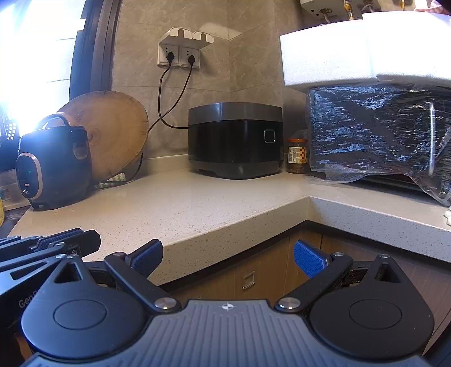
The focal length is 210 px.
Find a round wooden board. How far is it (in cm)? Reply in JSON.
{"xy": [113, 135], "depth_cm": 58.3}
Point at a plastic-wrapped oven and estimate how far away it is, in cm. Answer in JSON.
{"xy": [380, 132], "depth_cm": 37.5}
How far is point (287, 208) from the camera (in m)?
0.376
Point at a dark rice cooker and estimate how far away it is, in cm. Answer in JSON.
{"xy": [53, 167], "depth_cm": 34.1}
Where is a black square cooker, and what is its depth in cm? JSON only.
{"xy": [235, 139], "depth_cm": 57.2}
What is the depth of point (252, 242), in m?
0.329
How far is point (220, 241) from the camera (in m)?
0.290
